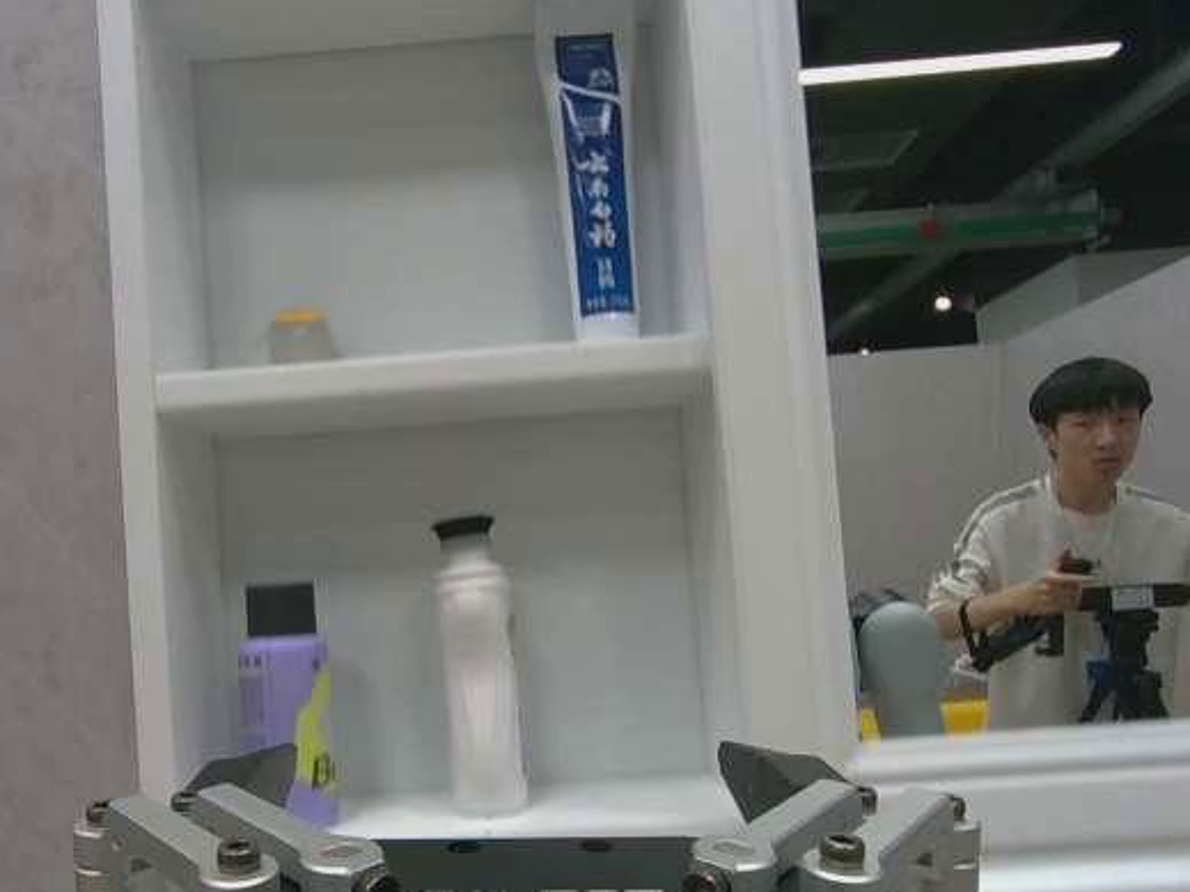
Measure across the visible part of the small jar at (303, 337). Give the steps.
Actual size ≈ 3.2 cm
Edges: (269, 337), (331, 337)
Apparent size = 331 − 269 = 62 px
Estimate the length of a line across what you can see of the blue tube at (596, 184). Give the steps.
Actual size ≈ 3.2 cm
Edges: (567, 186), (629, 182)
Apparent size = √((629 − 567)² + (186 − 182)²) = 62 px
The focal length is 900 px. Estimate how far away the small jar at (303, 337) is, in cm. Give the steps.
Distance = focal length × actual size / apparent size = 900 × 3.2 / 62 = 46.5 cm
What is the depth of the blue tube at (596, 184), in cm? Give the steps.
Distance = focal length × actual size / apparent size = 900 × 3.2 / 62 = 46.5 cm
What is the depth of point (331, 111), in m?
0.508
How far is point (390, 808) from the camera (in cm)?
46.4
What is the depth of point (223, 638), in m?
0.490
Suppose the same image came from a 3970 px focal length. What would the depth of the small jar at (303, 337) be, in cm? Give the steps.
Distance = focal length × actual size / apparent size = 3970 × 3.2 / 62 = 204.9 cm
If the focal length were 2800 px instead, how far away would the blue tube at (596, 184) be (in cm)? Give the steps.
Distance = focal length × actual size / apparent size = 2800 × 3.2 / 62 = 144.5 cm
